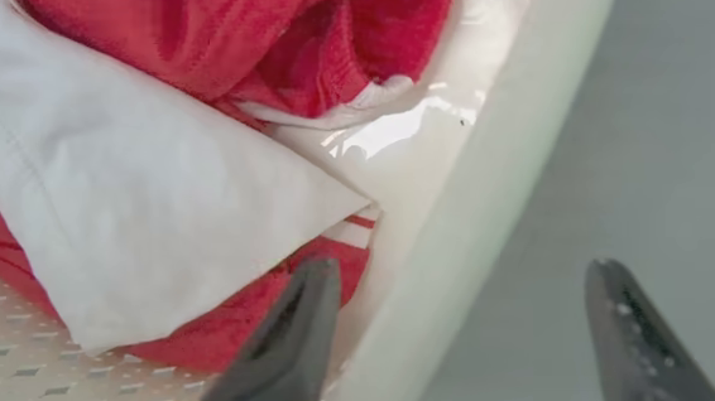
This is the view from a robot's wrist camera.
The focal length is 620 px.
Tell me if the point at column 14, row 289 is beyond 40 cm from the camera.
no

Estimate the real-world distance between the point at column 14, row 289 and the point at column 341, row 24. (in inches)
The distance is about 6 in.

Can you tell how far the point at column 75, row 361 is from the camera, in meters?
The point at column 75, row 361 sits about 0.24 m away.

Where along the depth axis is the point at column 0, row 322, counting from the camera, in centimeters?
Roughly 25 cm.

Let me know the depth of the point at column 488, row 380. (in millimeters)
Its depth is about 251 mm.

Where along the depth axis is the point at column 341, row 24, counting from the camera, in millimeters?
I'd say 247 mm.

